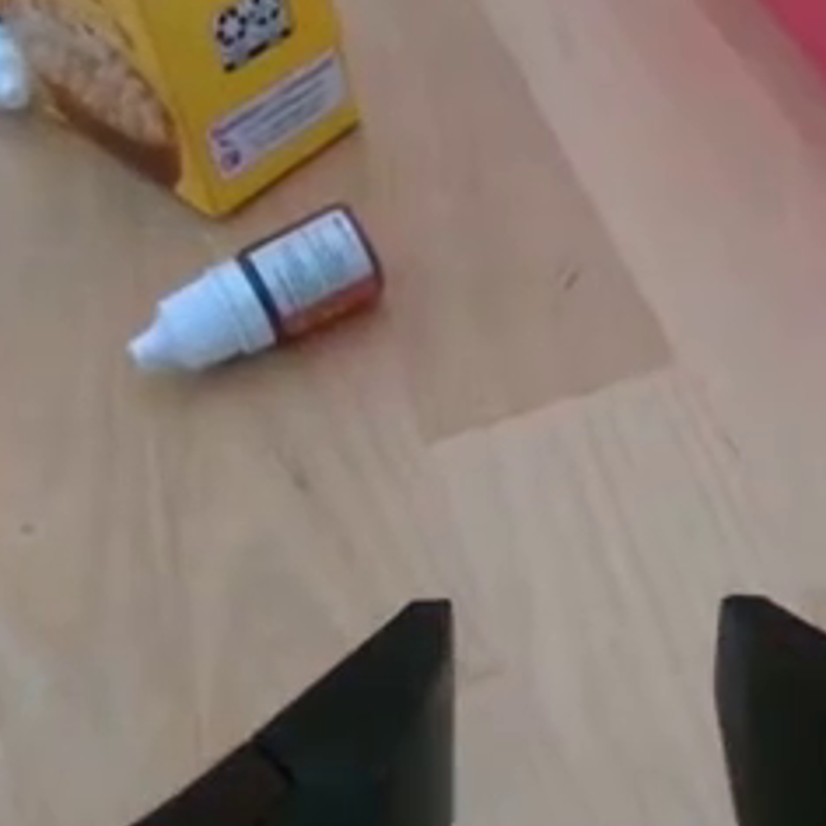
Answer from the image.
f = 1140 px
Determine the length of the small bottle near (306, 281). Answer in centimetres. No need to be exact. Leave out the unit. 5
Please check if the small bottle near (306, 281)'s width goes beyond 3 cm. no
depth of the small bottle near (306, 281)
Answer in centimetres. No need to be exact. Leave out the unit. 21
